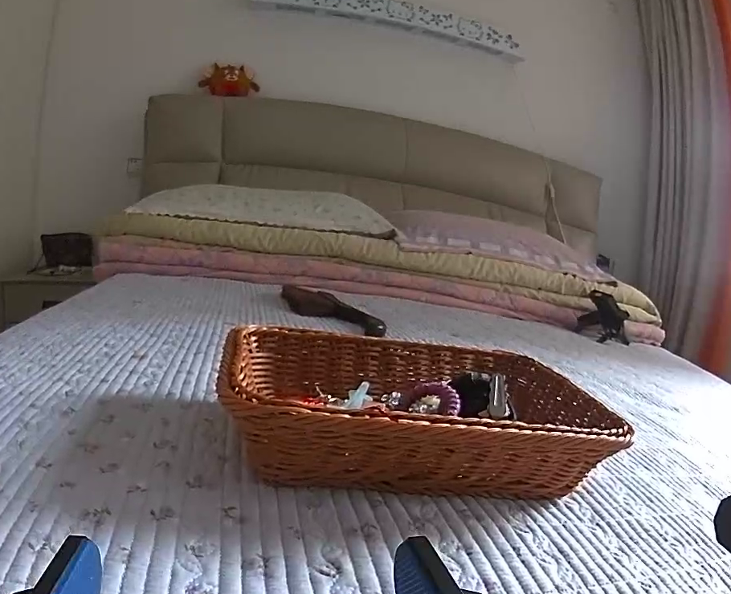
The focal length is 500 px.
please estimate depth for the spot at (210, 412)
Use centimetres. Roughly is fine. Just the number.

37

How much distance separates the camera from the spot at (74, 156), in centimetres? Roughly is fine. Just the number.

172

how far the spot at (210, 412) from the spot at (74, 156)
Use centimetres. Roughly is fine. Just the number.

183

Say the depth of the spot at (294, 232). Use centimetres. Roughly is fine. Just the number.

125

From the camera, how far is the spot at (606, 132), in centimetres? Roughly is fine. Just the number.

217

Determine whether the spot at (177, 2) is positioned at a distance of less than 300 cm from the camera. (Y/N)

Y

